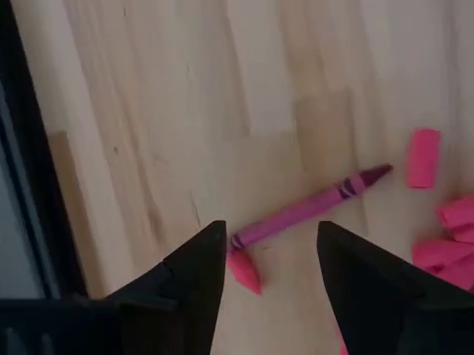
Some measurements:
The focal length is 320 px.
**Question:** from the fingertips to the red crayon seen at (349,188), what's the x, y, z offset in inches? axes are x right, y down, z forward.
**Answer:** (1.4, -0.6, 1.3)

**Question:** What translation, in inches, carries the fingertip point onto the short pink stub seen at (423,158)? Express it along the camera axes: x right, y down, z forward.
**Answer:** (2.4, -1.1, 0.8)

